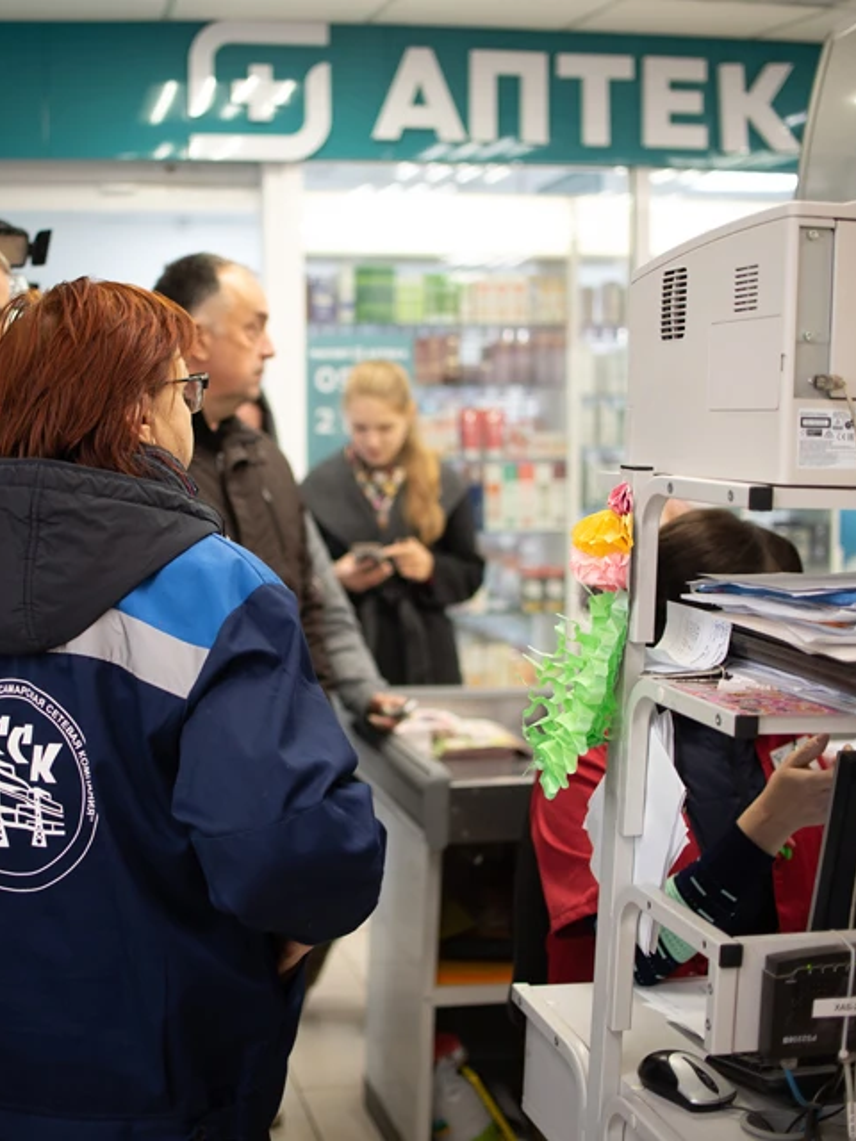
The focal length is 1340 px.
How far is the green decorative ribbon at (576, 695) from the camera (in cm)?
173.6
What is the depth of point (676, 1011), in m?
1.732
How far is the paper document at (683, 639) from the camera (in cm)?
164.3
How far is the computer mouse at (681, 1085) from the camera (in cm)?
171.1
